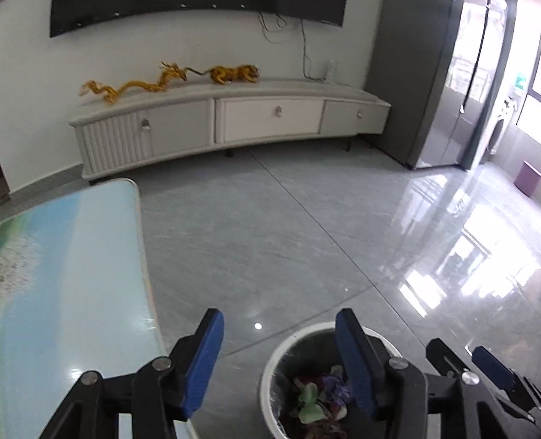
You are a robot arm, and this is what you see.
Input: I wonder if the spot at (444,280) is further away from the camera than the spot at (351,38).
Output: no
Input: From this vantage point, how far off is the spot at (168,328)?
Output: 62.1 centimeters
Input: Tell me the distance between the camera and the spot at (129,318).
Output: 17.7 centimeters
